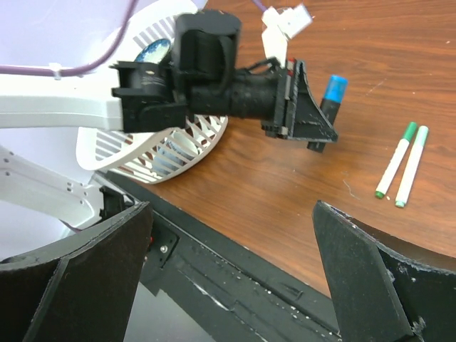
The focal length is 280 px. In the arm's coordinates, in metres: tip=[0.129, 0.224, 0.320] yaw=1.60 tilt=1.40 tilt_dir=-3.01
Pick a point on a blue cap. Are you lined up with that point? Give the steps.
Blue cap: at (335, 92)
Spot straight below the gripper: (345, 279)
Offset right in the picture ~ 0.050 m (measured in the arm's xy plane; from this camera angle, the point appears left of the landing spot)
Offset up in the picture ~ 0.223 m
Picture right, in the arm's axes = (cos(yaw), sin(yaw)) = (cos(1.60), sin(1.60)) = (-0.029, 1.000)
Picture up, in the arm's axes = (-sin(yaw), cos(yaw)) = (-1.000, -0.029)
Move = offset right * picture right + offset up * picture up = 0.050 * (-0.029, 1.000) + 0.223 * (-1.000, -0.029) = (-0.224, 0.044) m
Target = tip + move = (0.129, 0.224) + (-0.224, 0.044) = (-0.095, 0.268) m
Length of the move = sqrt((-0.224)**2 + 0.044**2) = 0.228 m
Lined up (within 0.02 m)? 0.228 >= 0.02, so no
